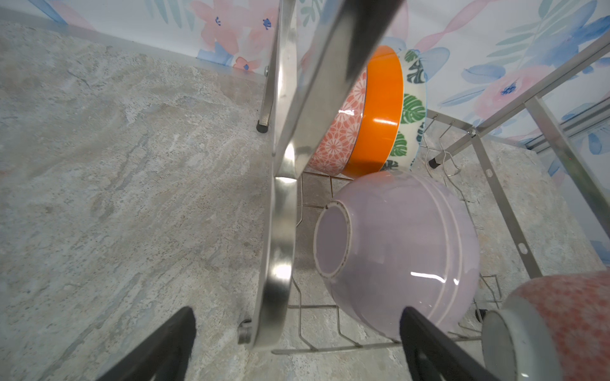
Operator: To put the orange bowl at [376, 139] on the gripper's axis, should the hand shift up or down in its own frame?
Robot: Up.
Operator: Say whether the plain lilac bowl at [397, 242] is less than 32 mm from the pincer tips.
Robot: Nope.
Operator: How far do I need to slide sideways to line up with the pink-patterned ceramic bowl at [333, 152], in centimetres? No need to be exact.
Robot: 3 cm to the right.
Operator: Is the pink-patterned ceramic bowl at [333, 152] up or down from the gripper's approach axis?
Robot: Up.
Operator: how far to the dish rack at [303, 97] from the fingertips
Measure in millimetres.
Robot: 84 mm.
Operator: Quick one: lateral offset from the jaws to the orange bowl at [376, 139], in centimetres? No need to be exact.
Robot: 6 cm to the right.
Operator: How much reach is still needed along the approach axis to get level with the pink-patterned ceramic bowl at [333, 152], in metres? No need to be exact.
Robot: 0.11 m.
